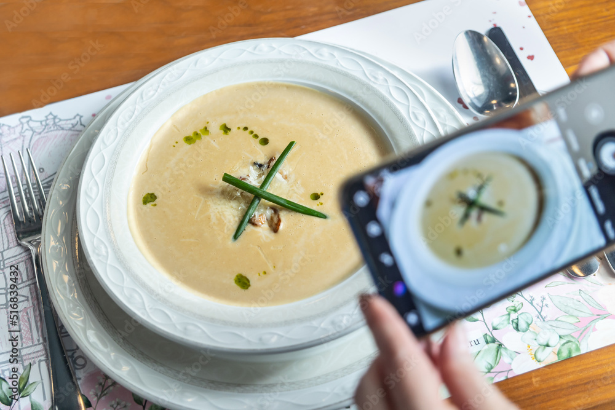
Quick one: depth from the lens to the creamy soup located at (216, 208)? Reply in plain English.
From the lens, the creamy soup located at (216, 208) is about 36.2 cm away.
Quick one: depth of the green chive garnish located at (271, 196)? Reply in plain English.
From the lens, the green chive garnish located at (271, 196) is about 35.5 cm away.
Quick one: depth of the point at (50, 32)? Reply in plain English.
From the lens, the point at (50, 32) is about 46.8 cm away.
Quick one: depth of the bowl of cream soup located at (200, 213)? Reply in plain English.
From the lens, the bowl of cream soup located at (200, 213) is about 36.0 cm away.
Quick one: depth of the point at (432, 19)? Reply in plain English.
From the lens, the point at (432, 19) is about 43.5 cm away.
